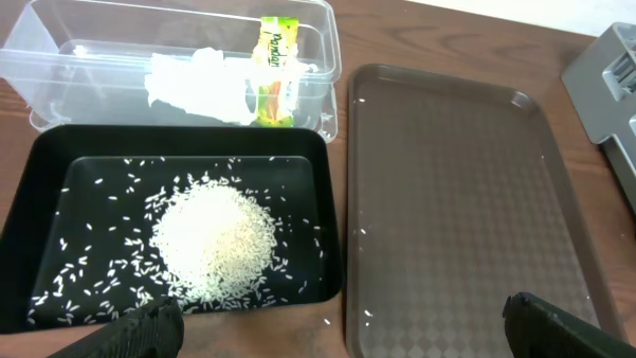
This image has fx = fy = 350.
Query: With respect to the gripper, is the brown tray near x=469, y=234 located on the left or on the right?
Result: Right
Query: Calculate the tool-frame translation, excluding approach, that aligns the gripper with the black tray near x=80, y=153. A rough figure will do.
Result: Left: 11 in, then down: 2 in
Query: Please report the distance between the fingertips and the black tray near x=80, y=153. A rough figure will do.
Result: Approx. 15 in
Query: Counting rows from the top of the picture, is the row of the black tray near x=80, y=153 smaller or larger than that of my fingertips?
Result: Smaller
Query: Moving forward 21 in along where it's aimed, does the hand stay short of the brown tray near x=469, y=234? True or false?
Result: False
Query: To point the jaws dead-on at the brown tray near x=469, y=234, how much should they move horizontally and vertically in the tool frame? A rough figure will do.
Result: Right: 6 in, then down: 6 in
